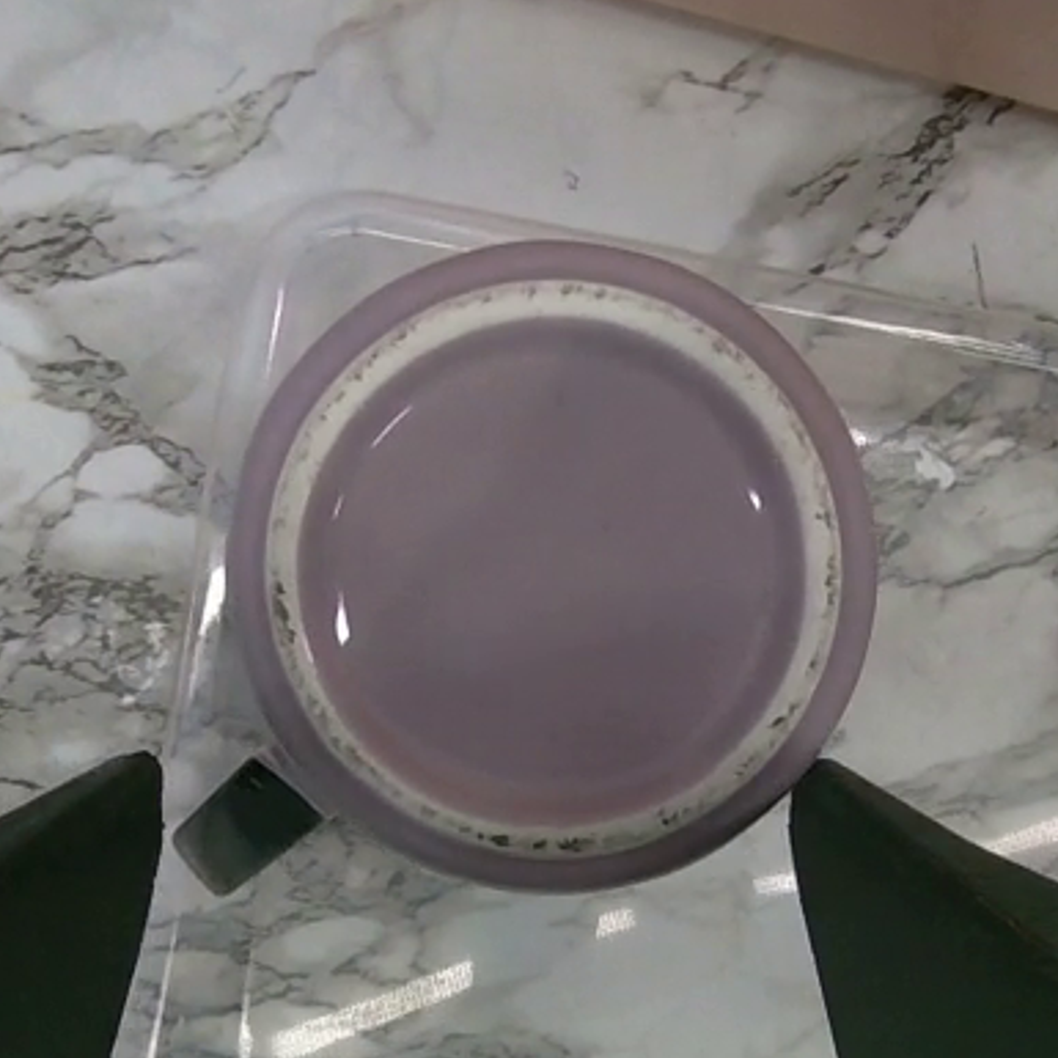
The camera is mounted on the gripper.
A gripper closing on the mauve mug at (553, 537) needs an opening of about 8 cm.
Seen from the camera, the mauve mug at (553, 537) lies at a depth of 13 cm.
